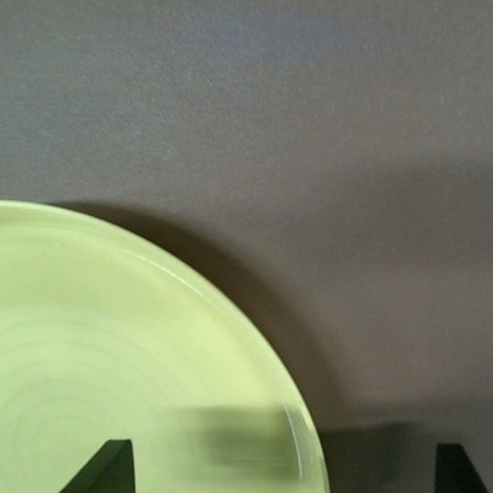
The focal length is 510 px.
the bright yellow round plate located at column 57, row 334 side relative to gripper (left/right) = left
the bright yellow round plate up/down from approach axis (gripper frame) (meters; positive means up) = +0.04
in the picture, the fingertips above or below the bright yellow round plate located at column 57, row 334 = below
